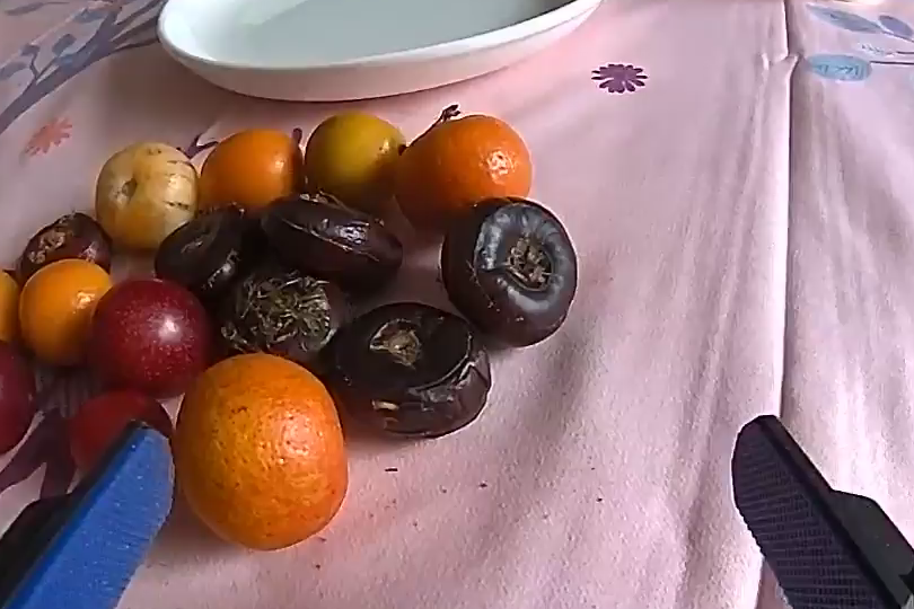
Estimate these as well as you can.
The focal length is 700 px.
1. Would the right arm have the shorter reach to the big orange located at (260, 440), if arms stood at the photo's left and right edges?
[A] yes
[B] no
[B]
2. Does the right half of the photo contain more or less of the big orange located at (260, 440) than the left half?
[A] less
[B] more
[A]
